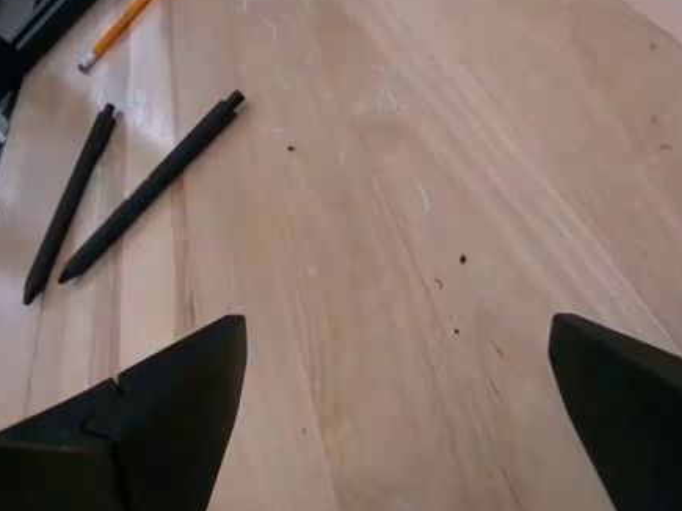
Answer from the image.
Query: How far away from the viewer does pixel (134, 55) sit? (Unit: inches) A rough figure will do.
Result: 15 in
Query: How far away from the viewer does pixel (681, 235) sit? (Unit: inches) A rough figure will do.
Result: 5 in
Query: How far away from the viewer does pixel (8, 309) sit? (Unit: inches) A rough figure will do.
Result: 12 in
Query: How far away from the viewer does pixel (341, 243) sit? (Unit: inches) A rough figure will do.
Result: 7 in
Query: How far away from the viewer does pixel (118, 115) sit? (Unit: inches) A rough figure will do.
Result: 14 in
